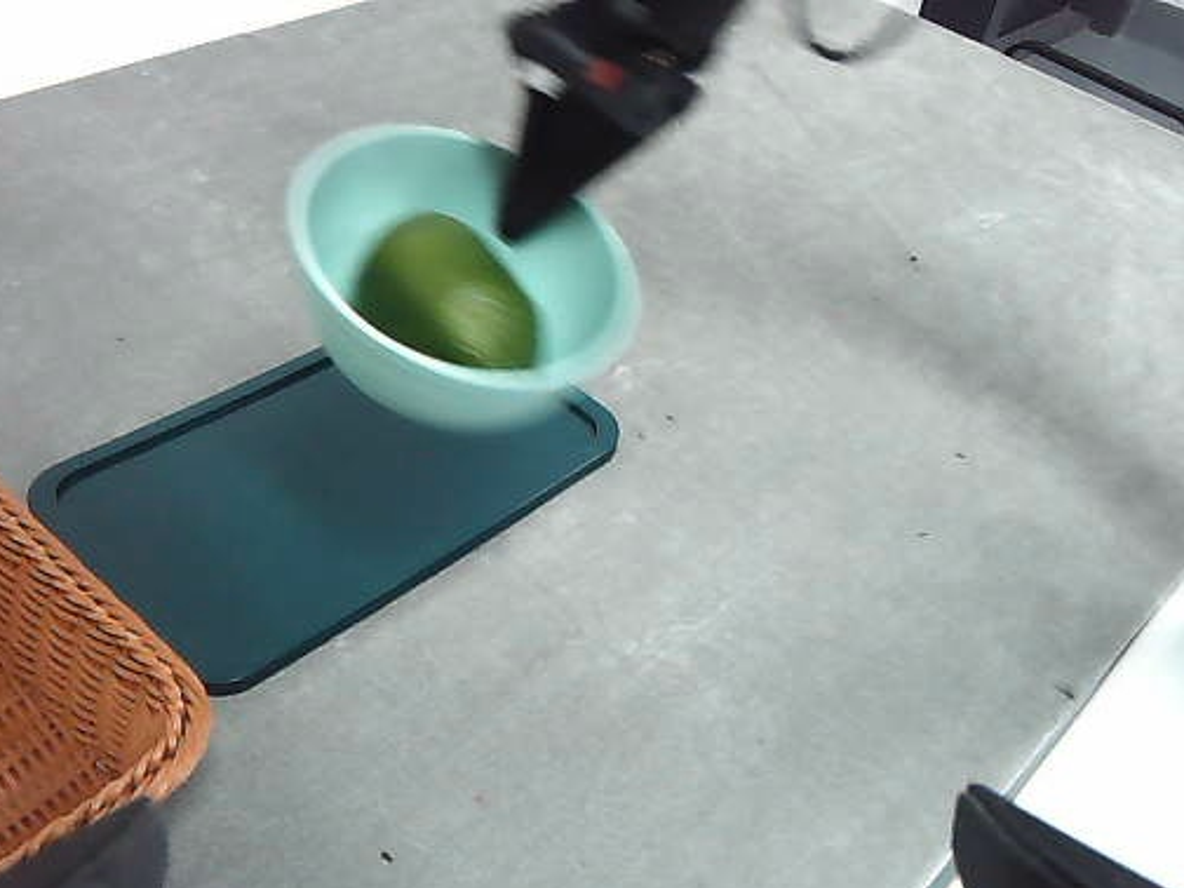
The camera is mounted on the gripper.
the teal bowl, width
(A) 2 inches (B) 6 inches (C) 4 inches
(B)
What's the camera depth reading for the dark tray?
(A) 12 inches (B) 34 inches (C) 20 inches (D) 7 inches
(C)
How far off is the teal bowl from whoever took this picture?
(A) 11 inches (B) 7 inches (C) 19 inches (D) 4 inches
(C)
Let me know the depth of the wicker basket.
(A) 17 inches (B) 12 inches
(A)
